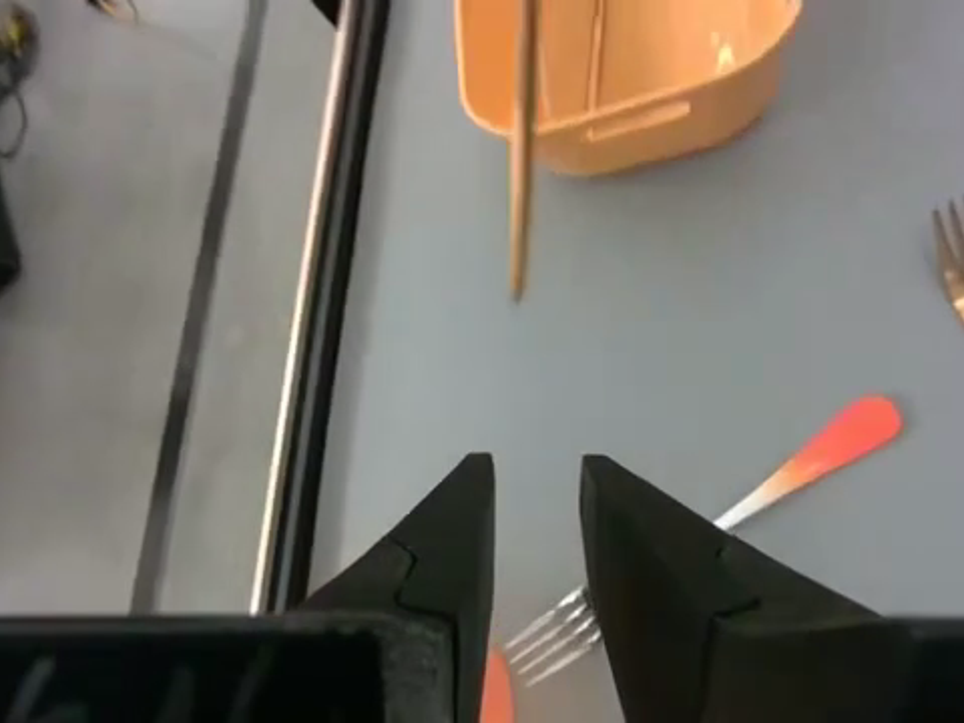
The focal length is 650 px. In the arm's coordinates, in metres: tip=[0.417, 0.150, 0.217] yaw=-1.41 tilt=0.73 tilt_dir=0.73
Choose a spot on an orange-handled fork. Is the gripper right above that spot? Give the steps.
Orange-handled fork: pixel (814, 460)
Where the gripper would land: (706, 512)
Error right in the image ≈ 0.047 m
Error up in the image ≈ 0.021 m
Image right, in the arm's axes = (cos(yaw), sin(yaw)) = (cos(-1.41), sin(-1.41)) = (0.160, -0.987)
Image up, in the arm's axes = (-sin(yaw), cos(yaw)) = (0.987, 0.160)
Move = error right · image right + error up · image up = 0.047 · (0.160, -0.987) + 0.021 · (0.987, 0.160) = (0.028, -0.043) m
Goal = tip + move = (0.417, 0.150) + (0.028, -0.043) = (0.445, 0.107) m
Length of the move = √(0.028² + (-0.043)²) = 0.051 m
Lined up (within 0.02 m)? 0.051 ≥ 0.02, so no
